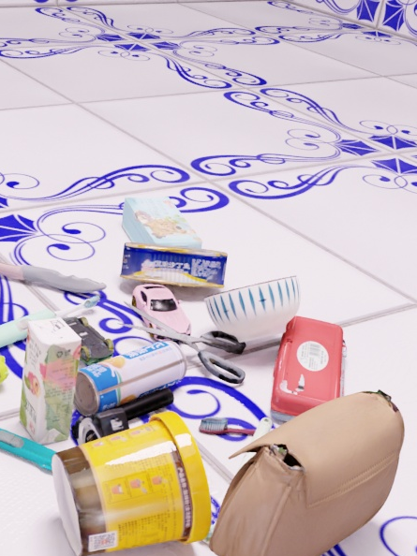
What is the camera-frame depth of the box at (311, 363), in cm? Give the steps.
Edges: (297, 316), (286, 421)
Actual size across the line of sight: about 12.6 cm
Size in the image = sqrt((297 - 286)^2 + (421 - 316)^2) = 106 px
Focal length: about 860 px
Distance from the camera = focal length * actual size / size in the image = 860 * 12.6 / 106 = 102.2 cm
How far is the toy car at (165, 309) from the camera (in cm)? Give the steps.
Edges: (141, 284), (178, 335)
Actual size across the line of sight: about 8.2 cm
Size in the image = sqrt((178 - 141)^2 + (335 - 284)^2) = 63 px
Distance from the camera = focal length * actual size / size in the image = 860 * 8.2 / 63 = 111.9 cm
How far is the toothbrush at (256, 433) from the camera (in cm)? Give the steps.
Edges: (271, 418), (204, 541)
Actual size across the line of sight: about 13.9 cm
Size in the image = sqrt((271 - 204)^2 + (541 - 418)^2) = 140 px
Distance from the camera = focal length * actual size / size in the image = 860 * 13.9 / 140 = 85.4 cm
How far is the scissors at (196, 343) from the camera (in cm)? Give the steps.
Edges: (134, 325), (244, 380)
Actual size across the line of sight: about 15.0 cm
Size in the image = sqrt((244 - 134)^2 + (380 - 325)^2) = 123 px
Distance from the camera = focal length * actual size / size in the image = 860 * 15.0 / 123 = 104.9 cm
